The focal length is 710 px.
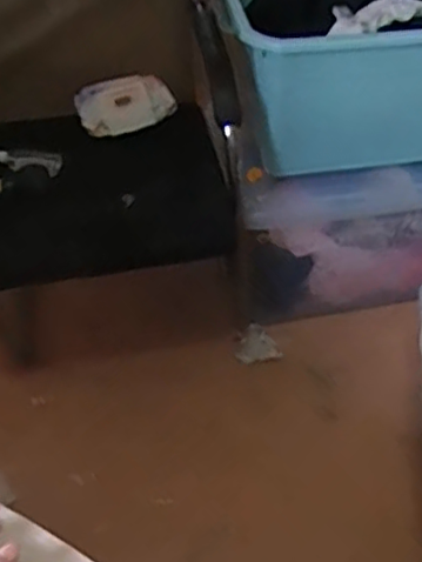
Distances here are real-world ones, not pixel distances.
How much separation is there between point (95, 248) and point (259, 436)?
1.766 feet

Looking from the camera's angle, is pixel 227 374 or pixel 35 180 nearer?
pixel 35 180

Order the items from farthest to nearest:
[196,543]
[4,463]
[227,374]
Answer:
[227,374] > [4,463] > [196,543]

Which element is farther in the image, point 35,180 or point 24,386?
point 24,386

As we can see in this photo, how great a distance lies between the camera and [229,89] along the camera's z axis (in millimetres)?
1412

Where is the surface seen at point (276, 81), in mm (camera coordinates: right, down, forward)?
(123, -369, 1338)

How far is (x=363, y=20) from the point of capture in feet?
4.500

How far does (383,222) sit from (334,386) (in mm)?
383

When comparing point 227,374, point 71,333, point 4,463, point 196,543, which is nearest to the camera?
point 196,543

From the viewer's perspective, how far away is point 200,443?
1.485 m

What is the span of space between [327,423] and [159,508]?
16.15 inches

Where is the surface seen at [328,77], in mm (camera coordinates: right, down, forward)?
(218, -377, 1327)

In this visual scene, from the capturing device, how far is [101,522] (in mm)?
1365

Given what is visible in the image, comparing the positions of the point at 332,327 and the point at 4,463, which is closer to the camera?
the point at 4,463

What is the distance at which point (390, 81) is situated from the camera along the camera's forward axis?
134.9cm

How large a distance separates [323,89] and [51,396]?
879 mm

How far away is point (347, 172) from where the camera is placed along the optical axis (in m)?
1.483

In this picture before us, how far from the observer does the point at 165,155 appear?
1417 mm

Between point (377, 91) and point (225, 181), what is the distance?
341 millimetres

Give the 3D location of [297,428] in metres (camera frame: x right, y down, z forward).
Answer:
(0.189, 0.322, 1.536)

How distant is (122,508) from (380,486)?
0.523 meters

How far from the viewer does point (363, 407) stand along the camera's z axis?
1.554m

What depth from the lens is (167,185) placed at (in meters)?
1.380
